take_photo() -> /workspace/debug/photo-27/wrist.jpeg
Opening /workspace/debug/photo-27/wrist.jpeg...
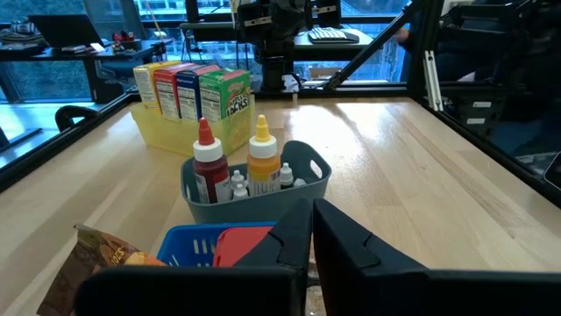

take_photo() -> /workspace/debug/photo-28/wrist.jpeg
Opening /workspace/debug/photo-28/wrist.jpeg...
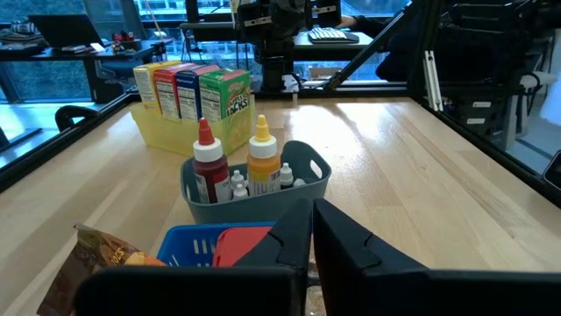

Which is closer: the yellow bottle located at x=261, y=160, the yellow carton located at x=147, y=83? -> the yellow bottle
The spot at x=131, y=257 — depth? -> The depth is 17.5 centimeters.
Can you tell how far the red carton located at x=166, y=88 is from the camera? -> Maybe 44.7 centimeters.
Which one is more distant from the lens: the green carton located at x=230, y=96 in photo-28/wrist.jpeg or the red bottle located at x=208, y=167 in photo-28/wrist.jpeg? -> The green carton, by depth.
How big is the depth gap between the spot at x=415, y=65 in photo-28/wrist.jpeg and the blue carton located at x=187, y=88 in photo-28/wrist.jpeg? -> Estimated 26.3 centimeters.
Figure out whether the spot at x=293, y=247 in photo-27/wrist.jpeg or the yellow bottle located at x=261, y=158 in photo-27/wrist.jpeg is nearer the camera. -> I'd say the spot at x=293, y=247 in photo-27/wrist.jpeg.
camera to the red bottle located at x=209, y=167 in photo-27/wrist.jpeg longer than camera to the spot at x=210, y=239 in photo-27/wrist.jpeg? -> yes
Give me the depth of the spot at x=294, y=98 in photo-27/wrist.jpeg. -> It's about 69.8 centimeters away.
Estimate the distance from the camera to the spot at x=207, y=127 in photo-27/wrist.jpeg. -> The spot at x=207, y=127 in photo-27/wrist.jpeg sits about 27.2 centimeters away.
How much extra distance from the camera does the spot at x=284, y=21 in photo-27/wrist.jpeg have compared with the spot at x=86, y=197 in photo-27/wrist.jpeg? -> By about 11.7 centimeters.
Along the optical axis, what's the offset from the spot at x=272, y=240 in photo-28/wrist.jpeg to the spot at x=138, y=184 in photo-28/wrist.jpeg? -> The spot at x=138, y=184 in photo-28/wrist.jpeg is 32.2 centimeters farther back.
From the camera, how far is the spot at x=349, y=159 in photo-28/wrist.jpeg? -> Depth: 44.6 centimeters.
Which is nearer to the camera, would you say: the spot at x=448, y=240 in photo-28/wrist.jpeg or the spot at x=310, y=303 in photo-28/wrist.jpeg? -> The spot at x=310, y=303 in photo-28/wrist.jpeg is closer to the camera.
